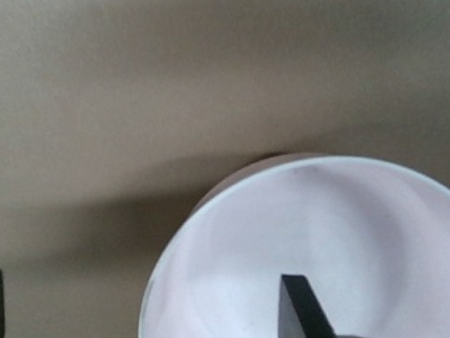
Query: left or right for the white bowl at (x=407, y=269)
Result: right
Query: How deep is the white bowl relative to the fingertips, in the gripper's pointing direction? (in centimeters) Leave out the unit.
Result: 3.9
